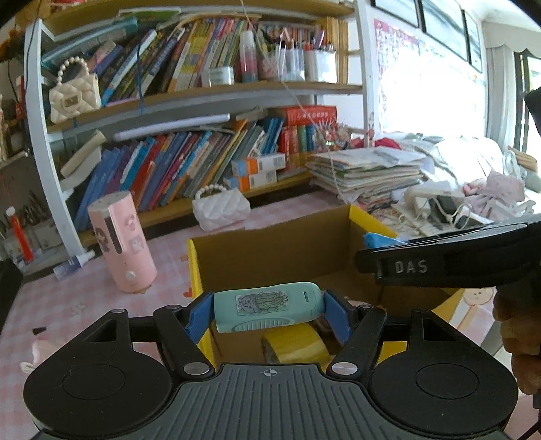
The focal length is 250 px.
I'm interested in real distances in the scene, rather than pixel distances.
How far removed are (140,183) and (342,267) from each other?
519 millimetres

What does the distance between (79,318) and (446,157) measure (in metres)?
1.769

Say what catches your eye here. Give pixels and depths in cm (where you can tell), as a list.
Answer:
- teal case (267, 306): 12.8 cm
- yellow box (197, 271)

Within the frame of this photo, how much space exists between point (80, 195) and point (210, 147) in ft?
1.247

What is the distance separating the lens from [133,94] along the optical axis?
470mm

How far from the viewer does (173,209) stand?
61.5cm

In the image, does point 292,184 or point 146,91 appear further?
point 292,184

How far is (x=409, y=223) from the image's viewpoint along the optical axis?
518 millimetres

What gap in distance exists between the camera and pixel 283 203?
2.216 feet

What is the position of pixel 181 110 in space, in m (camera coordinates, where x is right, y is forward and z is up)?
(-0.254, 0.614, 0.343)

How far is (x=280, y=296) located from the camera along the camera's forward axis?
0.432ft

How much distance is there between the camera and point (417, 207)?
0.524 metres

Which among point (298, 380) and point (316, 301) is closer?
point (298, 380)

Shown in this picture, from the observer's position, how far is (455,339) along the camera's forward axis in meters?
0.063

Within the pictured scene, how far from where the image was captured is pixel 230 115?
0.674 meters

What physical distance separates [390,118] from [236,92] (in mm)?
1033

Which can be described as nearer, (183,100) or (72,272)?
(72,272)

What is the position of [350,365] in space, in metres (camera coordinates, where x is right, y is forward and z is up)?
(0.022, 0.061, -0.036)
